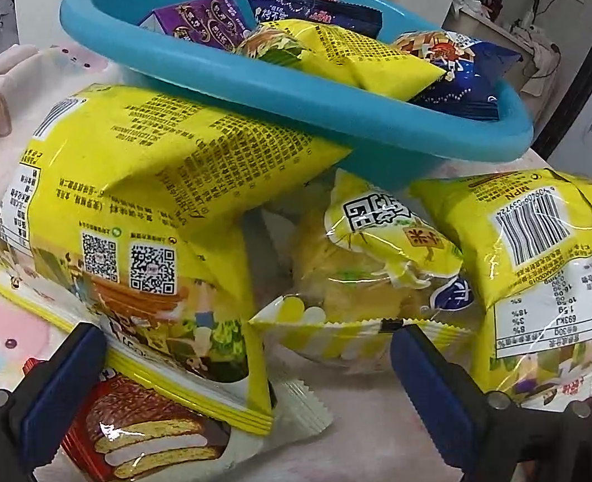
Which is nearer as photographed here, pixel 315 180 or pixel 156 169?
pixel 156 169

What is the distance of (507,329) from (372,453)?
79 millimetres

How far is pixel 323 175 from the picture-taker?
13.5 cm

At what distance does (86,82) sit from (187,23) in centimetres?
10.6

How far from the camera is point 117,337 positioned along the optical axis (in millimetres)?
94

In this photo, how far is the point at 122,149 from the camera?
81 mm

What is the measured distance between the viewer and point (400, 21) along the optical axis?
0.995ft

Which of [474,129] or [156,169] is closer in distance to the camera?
[156,169]

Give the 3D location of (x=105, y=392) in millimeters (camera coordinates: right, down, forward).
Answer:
(-60, 51, 91)

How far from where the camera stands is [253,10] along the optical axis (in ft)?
0.813

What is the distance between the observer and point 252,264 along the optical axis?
0.539ft

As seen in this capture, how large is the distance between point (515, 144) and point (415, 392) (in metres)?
0.119

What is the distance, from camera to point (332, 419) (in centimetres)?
11.9

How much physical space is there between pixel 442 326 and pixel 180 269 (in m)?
0.088

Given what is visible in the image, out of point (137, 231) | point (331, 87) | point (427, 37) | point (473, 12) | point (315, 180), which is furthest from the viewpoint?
point (473, 12)

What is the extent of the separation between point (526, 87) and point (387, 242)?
2.027 metres

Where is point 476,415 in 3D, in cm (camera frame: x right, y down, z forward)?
(4.7, 4.3, 6.9)

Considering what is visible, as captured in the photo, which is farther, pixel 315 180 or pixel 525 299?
pixel 315 180

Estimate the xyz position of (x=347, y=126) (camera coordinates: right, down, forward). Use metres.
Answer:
(0.017, -0.035, 0.102)

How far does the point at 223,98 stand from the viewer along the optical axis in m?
0.098

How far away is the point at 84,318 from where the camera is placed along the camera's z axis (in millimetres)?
101

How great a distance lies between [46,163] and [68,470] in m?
0.104

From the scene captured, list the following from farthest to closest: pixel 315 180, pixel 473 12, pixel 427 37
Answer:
pixel 473 12 → pixel 427 37 → pixel 315 180
